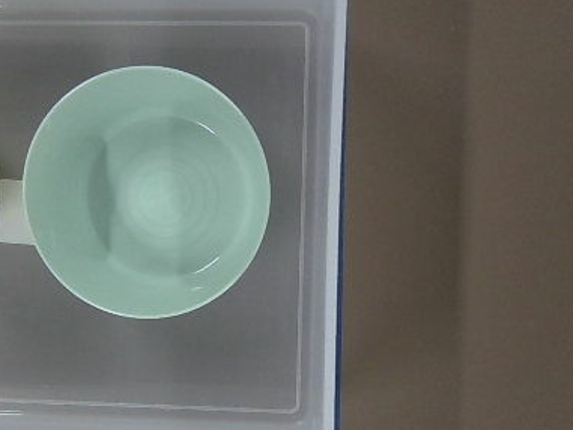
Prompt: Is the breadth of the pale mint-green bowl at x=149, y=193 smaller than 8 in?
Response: yes

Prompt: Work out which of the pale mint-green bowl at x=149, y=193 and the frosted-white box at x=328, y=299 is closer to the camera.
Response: The frosted-white box is closest.

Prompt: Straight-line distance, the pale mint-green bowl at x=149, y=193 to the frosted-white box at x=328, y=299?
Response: Close to 14.5 cm.

